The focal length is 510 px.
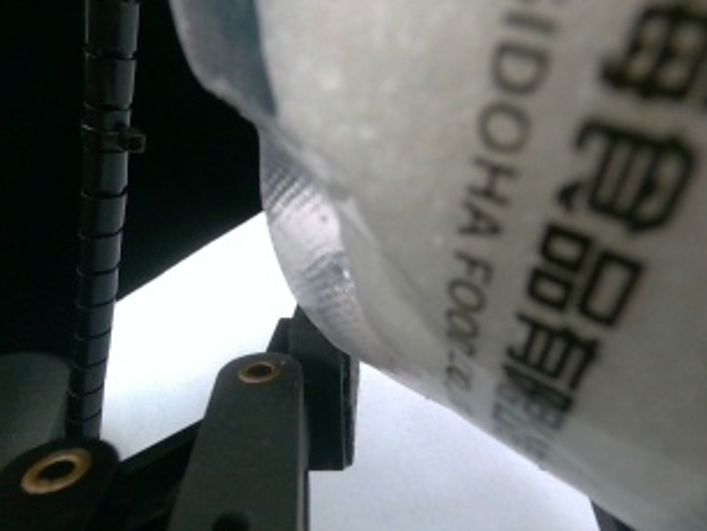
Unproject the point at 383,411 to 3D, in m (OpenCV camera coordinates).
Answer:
(0.014, 0.067, 0.232)

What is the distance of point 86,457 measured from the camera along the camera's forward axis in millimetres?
69

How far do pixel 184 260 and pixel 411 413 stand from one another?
215mm

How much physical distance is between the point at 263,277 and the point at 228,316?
0.108 feet

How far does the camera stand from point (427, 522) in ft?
0.630

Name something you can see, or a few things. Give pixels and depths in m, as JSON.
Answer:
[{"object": "pouch", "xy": [592, 221], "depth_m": 0.041}]

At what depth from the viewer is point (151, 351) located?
315 millimetres

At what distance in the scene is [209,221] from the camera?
1.270 ft

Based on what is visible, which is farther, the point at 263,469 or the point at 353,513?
the point at 353,513

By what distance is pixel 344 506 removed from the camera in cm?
20.9

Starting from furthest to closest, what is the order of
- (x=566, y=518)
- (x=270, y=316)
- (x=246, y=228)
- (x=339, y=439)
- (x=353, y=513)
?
1. (x=246, y=228)
2. (x=270, y=316)
3. (x=353, y=513)
4. (x=566, y=518)
5. (x=339, y=439)

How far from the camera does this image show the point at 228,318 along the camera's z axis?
311 millimetres

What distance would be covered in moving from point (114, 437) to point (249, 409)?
0.812 ft

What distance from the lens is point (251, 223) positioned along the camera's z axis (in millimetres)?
370

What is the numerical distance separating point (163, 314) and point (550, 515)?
0.842 feet

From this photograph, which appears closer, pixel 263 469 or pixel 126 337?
pixel 263 469

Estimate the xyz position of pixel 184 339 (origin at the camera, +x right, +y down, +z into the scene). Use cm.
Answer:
(-10.2, 4.5, 31.2)

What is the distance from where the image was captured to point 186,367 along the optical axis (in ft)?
0.968
